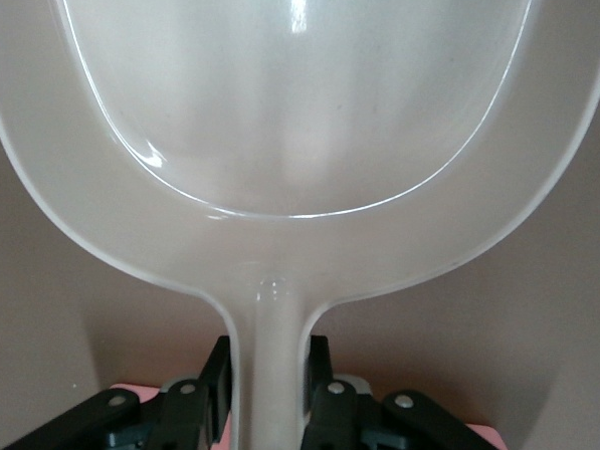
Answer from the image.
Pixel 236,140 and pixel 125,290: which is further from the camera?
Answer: That would be pixel 125,290.
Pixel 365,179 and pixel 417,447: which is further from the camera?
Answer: That would be pixel 365,179.
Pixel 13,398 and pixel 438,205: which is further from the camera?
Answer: That would be pixel 13,398.
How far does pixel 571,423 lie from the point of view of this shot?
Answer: Roughly 28.3 centimeters.
